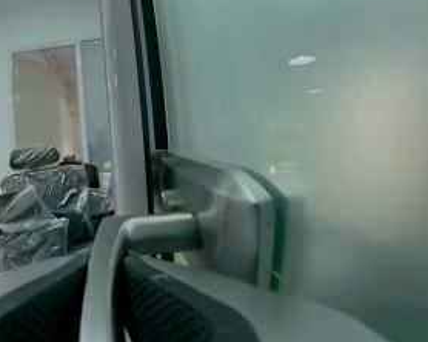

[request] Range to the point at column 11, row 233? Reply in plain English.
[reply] The camera is 28.8 inches from the point at column 11, row 233.
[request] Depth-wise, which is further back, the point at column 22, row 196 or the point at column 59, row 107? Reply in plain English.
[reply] It would be the point at column 59, row 107.
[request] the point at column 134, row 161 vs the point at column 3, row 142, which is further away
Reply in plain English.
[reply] The point at column 3, row 142, it's more distant.
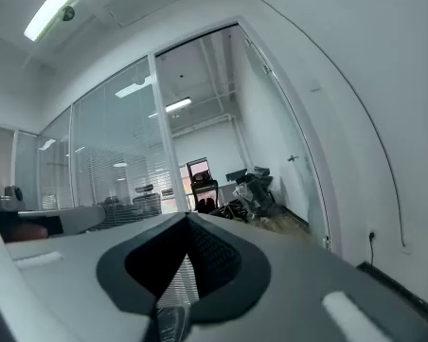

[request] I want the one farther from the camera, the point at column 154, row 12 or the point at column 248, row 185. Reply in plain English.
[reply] The more distant is the point at column 248, row 185.
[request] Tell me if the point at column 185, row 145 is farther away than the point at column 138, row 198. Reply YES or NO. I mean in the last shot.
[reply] YES.
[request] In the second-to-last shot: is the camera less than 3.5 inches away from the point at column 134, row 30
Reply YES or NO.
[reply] NO.
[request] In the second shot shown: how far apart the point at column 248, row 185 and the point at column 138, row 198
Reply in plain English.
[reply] It's about 90.9 inches.
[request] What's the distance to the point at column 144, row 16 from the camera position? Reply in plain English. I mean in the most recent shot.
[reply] About 42.8 inches from the camera.
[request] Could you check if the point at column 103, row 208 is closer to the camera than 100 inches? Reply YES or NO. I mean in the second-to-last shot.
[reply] YES.
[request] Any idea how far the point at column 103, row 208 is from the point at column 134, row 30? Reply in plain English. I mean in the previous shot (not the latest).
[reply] That's roughly 57.6 inches.
